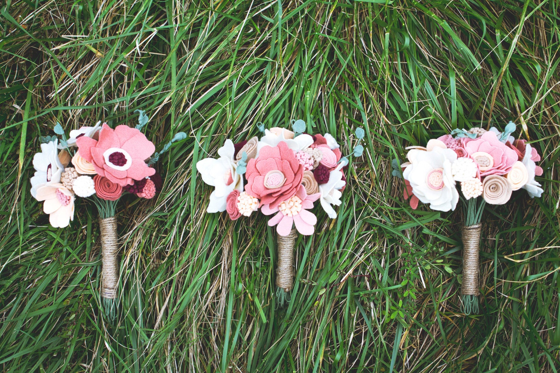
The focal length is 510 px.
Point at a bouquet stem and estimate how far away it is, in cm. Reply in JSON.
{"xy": [285, 266], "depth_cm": 71.4}
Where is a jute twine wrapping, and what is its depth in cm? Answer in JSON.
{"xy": [109, 257], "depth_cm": 73.1}
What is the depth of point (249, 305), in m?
0.729
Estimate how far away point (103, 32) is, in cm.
73.7
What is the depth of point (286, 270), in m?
0.715
